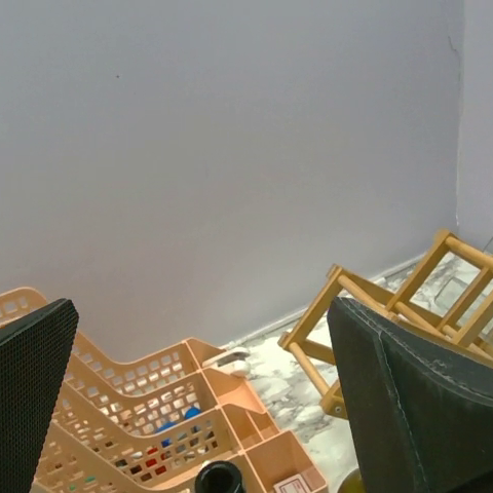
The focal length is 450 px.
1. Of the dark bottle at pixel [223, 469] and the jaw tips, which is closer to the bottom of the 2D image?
The dark bottle at pixel [223, 469].
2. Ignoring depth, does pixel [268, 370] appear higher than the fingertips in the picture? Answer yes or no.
No.
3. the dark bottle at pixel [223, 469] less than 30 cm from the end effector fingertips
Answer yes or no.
Yes.
